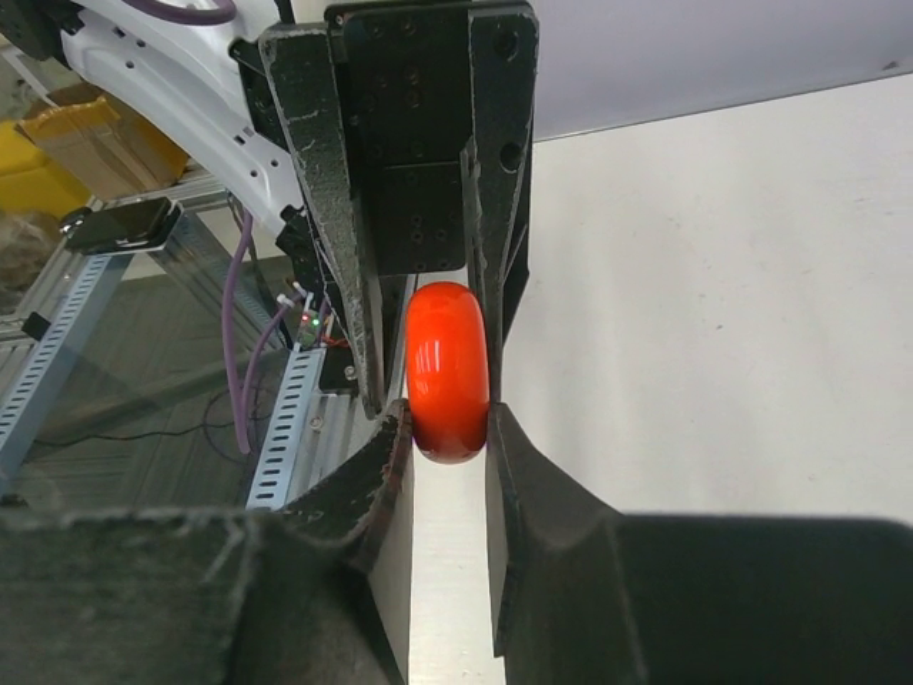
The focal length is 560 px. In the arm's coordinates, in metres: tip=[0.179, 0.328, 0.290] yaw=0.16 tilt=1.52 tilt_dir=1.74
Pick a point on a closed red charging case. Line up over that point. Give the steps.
Closed red charging case: at (450, 371)
Where the gripper would land: (453, 412)
Offset right in the image ~ 0.006 m
Offset up in the image ~ -0.002 m
Image right, in the arm's axes = (cos(yaw), sin(yaw)) = (cos(0.16), sin(0.16)) = (0.987, 0.159)
Image up, in the arm's axes = (-sin(yaw), cos(yaw)) = (-0.159, 0.987)
Move = offset right * image right + offset up * image up = 0.006 * (0.987, 0.159) + (-0.002) * (-0.159, 0.987) = (0.006, -0.001) m
Target = tip + move = (0.179, 0.328) + (0.006, -0.001) = (0.185, 0.327) m
Distance to move = sqrt(0.006**2 + (-0.001)**2) = 0.006 m
Already lined up (within 0.02 m)? 0.006 < 0.02, so yes
